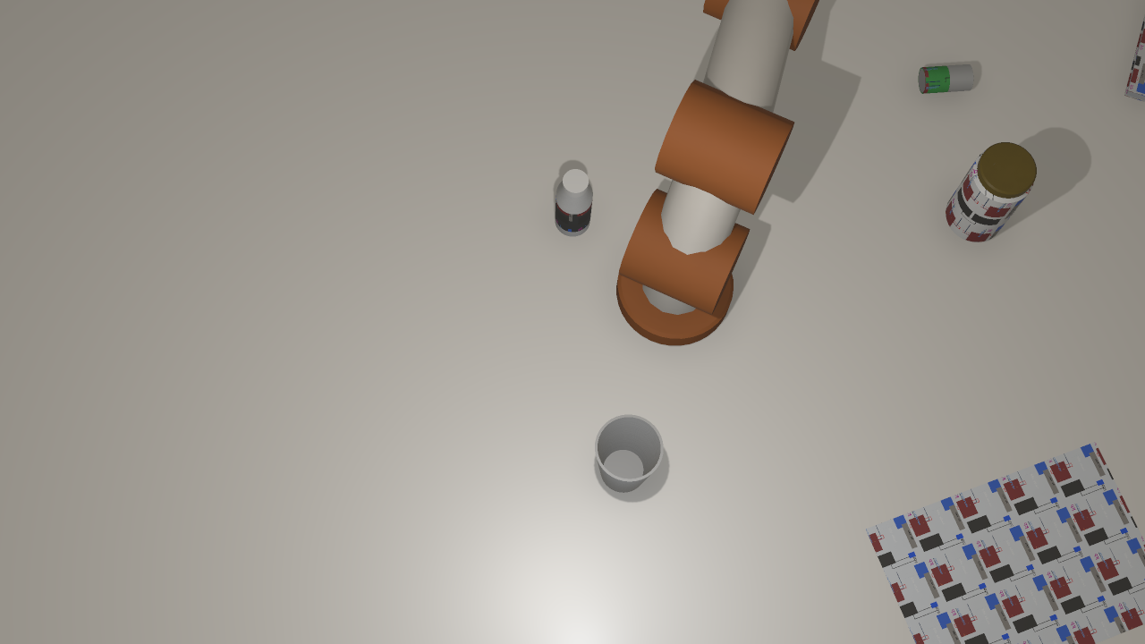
**Question:** The battery near (945,79) closer than 1.1 m to the lens? (Y/N)
**Answer:** N

**Question:** The bottle near (573,203) is how far from the camera?
**Answer:** Depth: 1.80 m.

**Question:** Please compute the straight-line distance between the jar near (991,191) and the bottle near (573,203).
**Answer:** Approximately 0.48 m.

**Question:** Checking: how far is the cup near (628,452) from my camera right now?
**Answer:** The depth is 1.80 m.

**Question:** please estimate depth for the jar near (991,191)
**Answer:** Looks like 1.77 m.

